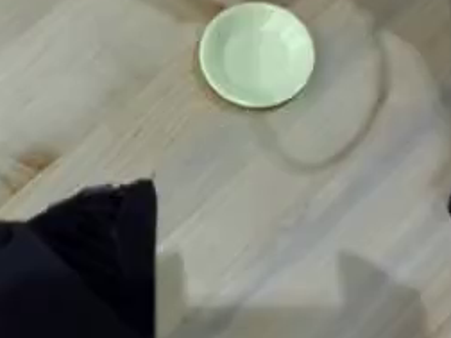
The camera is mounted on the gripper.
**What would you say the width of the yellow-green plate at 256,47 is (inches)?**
3.1

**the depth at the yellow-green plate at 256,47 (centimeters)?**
46.1

